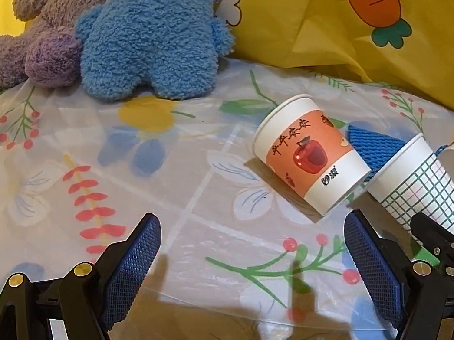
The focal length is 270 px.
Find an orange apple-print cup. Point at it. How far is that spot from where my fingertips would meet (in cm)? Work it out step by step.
Where the fingertips would meet: at (252, 216), depth ≈ 13.1 cm
Orange apple-print cup: at (298, 142), depth ≈ 19.1 cm
Ahead = object depth - fingertip depth = 19.1 - 13.1 = 6.0 cm
Right of the fingertips ≈ 3.4 cm
Down from the fingertips ≈ -3.9 cm
Distance = √(ahead² + right² + down²) = √(6.0² + 3.4² + (-3.9)²) = 7.9 cm
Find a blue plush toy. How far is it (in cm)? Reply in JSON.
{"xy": [158, 34], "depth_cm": 25.6}
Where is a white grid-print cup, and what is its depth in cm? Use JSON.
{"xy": [413, 182], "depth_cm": 16.3}
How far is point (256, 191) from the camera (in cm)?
21.6
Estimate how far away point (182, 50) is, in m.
0.270
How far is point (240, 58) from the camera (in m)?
0.363
